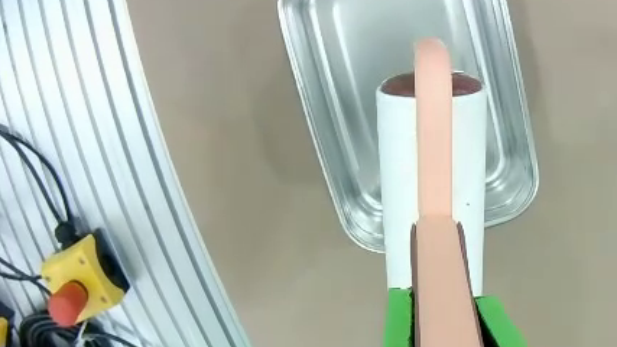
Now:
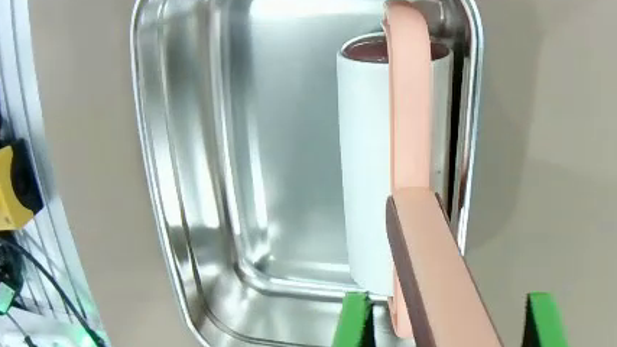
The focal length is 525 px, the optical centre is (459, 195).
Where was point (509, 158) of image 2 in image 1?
[525, 53]
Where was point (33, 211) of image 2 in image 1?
[123, 291]
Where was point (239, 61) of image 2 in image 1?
[332, 42]
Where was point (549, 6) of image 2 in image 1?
out of view
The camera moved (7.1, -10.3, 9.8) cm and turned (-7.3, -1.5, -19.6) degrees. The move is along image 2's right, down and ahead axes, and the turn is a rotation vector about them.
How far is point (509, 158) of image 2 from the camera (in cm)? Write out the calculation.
Same point in image 1: (525, 53)
Lens distortion: small
With the camera's turn undone = (525, 53) rotated by (7.3, 1.5, 19.6) degrees = (599, 14)
Shift in y = 14 - 158 = -144 px
Pixels from centre = 14 - 195 = -181 px
Depth = (focal length * move down - pixels from centre * move ahead) / shift = (525 * (-10.3) - (-181) * 9.8) / (-144) = (-5407.5 - (-1773.8)) / (-144) = -3633.7 / (-144) = 25.2 cm
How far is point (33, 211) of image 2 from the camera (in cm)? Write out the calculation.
Same point in image 1: (123, 291)
Lens distortion: too large to triangulate
Depth: about 41.2 cm
